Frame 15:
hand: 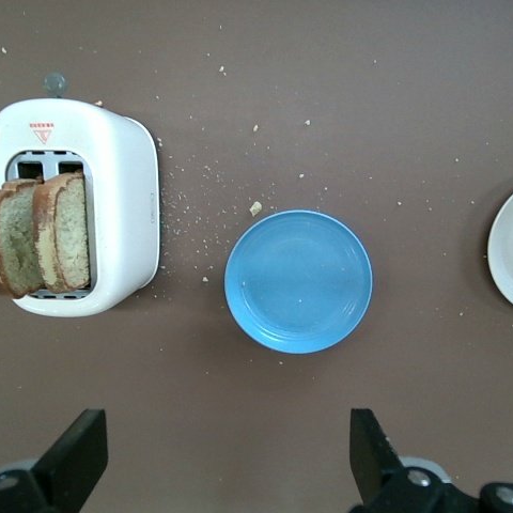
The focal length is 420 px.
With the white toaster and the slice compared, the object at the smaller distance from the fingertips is the slice.
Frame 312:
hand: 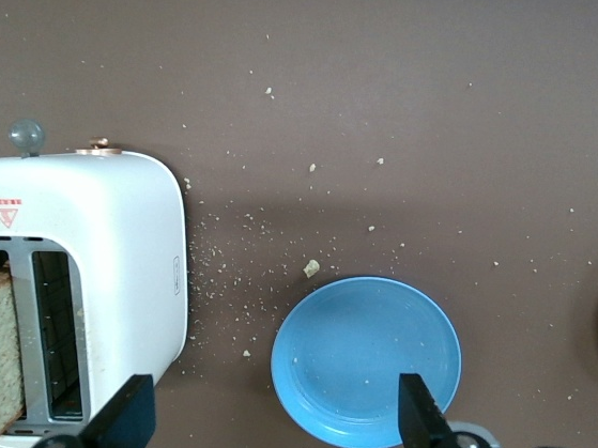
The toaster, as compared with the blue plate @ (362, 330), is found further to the left in the image.
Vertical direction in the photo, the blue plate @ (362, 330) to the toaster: up.
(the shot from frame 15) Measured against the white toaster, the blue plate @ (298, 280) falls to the right in the image.
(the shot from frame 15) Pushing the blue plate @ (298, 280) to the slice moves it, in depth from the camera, closer
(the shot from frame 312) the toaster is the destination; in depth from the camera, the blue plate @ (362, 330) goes closer
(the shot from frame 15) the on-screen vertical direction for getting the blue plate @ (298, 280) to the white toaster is up
